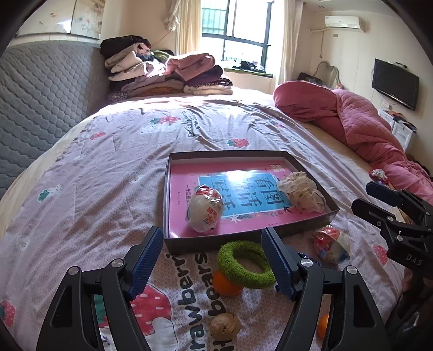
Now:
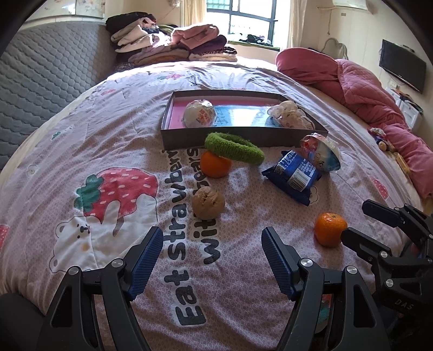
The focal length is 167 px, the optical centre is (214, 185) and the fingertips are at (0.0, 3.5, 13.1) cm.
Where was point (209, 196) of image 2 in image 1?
[227, 328]
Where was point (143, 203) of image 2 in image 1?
[159, 325]
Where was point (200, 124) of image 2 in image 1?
[207, 225]
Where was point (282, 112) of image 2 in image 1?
[294, 191]
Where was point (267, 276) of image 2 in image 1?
out of view
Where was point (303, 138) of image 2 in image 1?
[317, 234]
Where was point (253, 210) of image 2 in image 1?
[266, 324]
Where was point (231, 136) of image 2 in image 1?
[243, 244]
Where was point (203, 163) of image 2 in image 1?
[216, 283]
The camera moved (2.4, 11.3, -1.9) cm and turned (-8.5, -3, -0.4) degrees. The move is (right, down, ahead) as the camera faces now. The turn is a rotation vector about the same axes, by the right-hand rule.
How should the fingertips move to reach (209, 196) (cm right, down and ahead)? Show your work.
Match in image 1: (227, 328)
Lens distortion: too large to triangulate
Estimated depth ≈ 16.0 cm
Right of the camera = (x - centre x) * depth / focal length = (209 - 214) * 16.0 / 167 = -0.5 cm
Down from the camera = (y - centre y) * depth / focal length = (196 - 185) * 16.0 / 167 = 1.1 cm
Offset = (right, down, depth) - fingertips = (-0.5, 1.1, 16.0) - (0.0, 3.5, 13.1) = (-0.5, -2.4, 2.9) cm
Between the fingers? no
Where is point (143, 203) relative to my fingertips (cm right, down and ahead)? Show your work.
Match in image 1: (159, 325)
Lens distortion: too large to triangulate
Estimated depth ≈ 17.0 cm
Right of the camera ≈ -7.7 cm
Down from the camera ≈ 2.0 cm
Offset = (right, down, depth) - fingertips = (-7.7, 2.0, 17.0) - (0.0, 3.5, 13.1) = (-7.7, -1.5, 3.9) cm
Between the fingers? no
